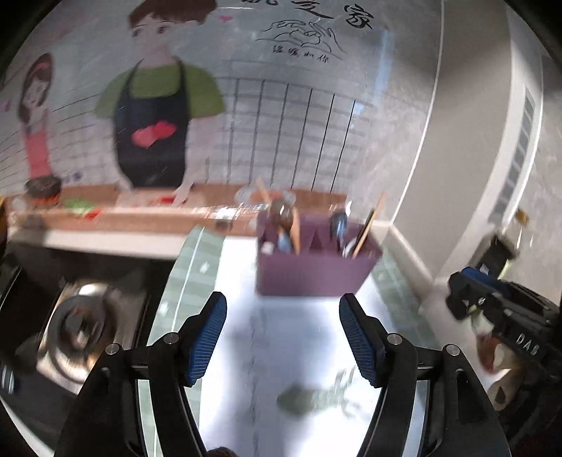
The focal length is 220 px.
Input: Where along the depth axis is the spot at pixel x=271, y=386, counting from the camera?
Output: Approximately 22.1cm
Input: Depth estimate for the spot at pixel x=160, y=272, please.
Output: Approximately 32.7cm
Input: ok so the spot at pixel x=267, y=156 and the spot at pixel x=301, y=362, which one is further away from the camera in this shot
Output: The spot at pixel x=267, y=156
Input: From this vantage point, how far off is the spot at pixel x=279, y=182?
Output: Approximately 39.7cm
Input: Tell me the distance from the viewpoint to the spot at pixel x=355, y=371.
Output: Approximately 24.7cm
